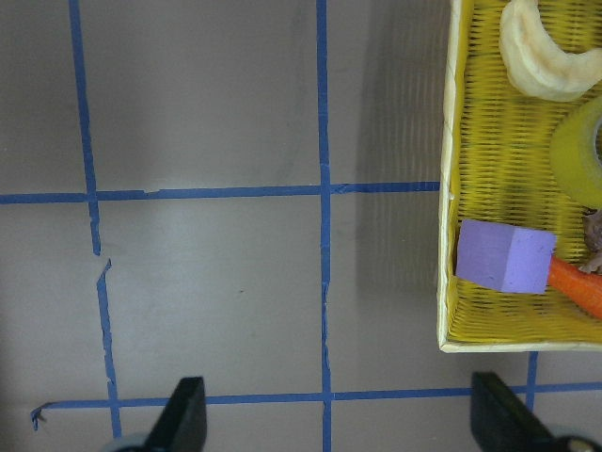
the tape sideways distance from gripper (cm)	23.9 right
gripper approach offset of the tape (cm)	25.4
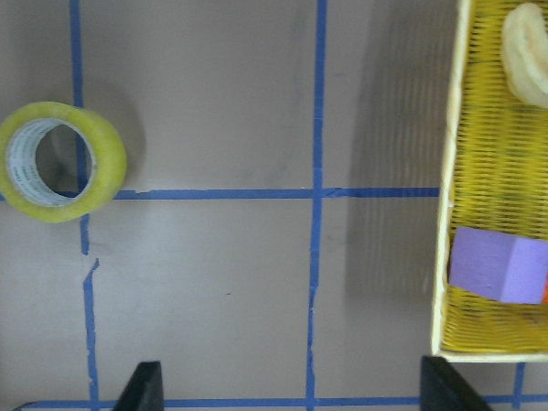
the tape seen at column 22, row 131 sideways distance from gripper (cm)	22.8 left
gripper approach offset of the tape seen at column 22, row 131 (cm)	24.2
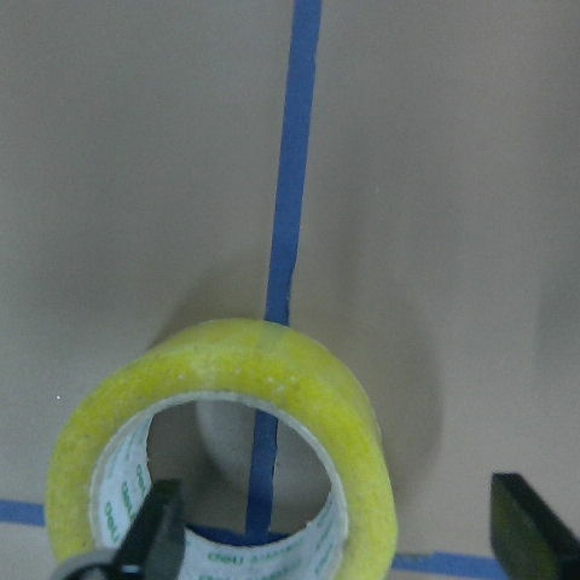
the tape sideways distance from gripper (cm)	1.9 left
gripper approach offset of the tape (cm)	0.7
